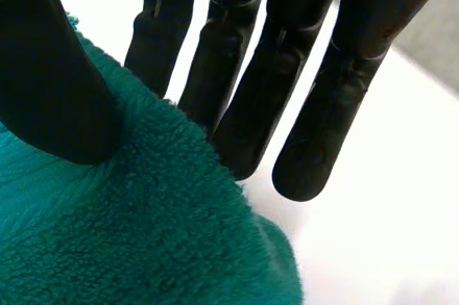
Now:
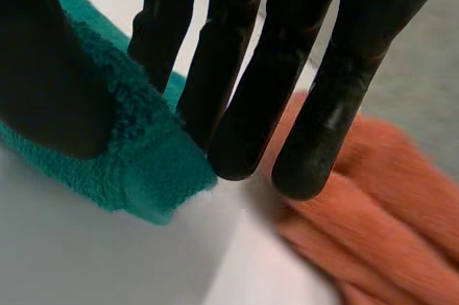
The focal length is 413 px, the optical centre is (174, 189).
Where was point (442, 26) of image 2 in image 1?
out of view
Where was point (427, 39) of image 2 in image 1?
out of view
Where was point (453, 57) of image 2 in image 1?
out of view
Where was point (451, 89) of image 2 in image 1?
out of view
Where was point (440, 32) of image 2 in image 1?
out of view
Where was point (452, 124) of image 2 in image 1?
out of view
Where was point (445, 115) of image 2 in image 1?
out of view
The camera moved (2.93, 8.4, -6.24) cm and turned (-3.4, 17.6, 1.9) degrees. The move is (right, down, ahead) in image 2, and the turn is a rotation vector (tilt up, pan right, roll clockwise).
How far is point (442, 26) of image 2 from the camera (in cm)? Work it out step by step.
Match in image 1: out of view, so can't triangulate
Depth ≈ 52.2 cm
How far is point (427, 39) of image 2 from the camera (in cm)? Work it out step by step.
Match in image 1: out of view, so can't triangulate
Depth ≈ 53.4 cm
